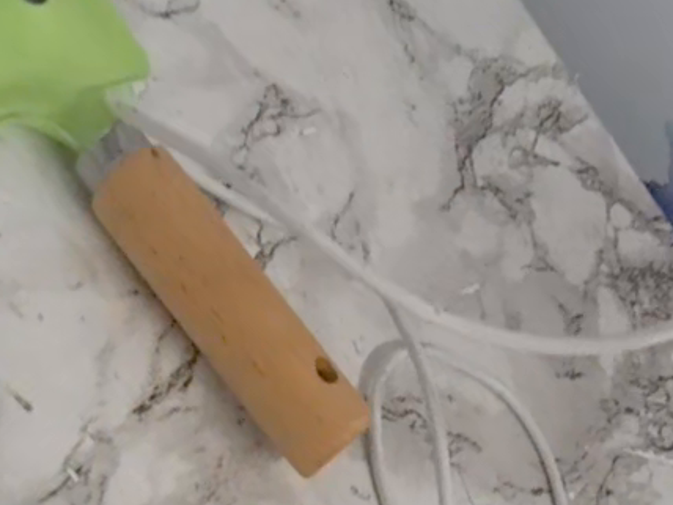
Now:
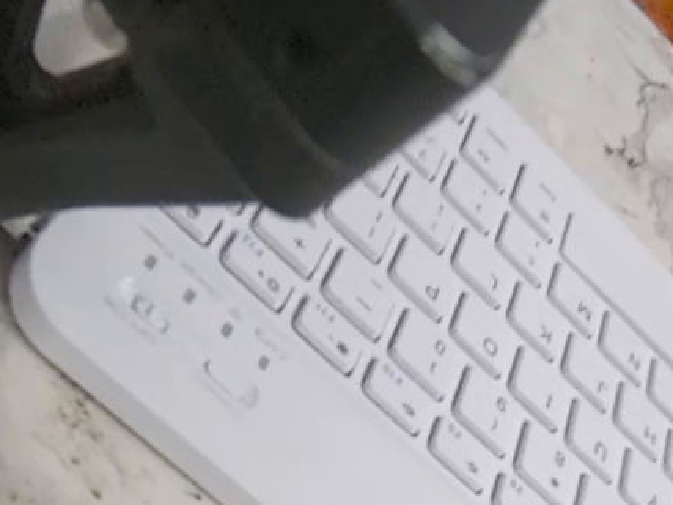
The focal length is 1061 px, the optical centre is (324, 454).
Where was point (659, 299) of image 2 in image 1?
out of view
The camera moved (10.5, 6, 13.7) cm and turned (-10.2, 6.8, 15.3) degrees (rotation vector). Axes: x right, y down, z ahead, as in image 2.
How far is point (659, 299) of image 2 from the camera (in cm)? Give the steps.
Match in image 1: out of view, so can't triangulate
Depth by eye ≈ 28.7 cm
